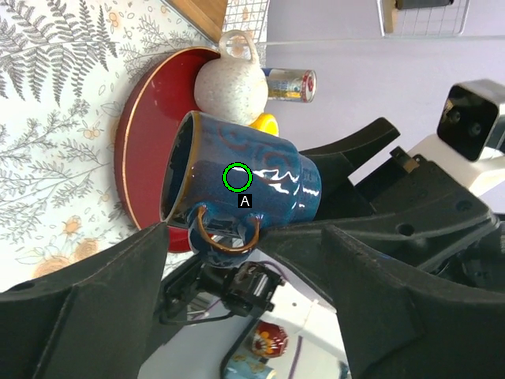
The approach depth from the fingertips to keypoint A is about 2 centimetres.
